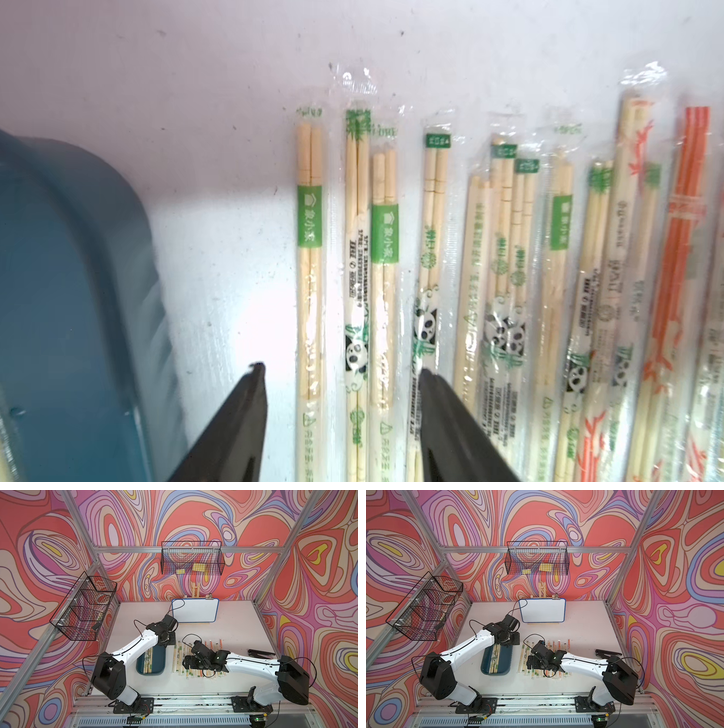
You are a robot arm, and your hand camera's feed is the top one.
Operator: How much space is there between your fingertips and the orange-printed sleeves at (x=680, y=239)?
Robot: 0.207 meters
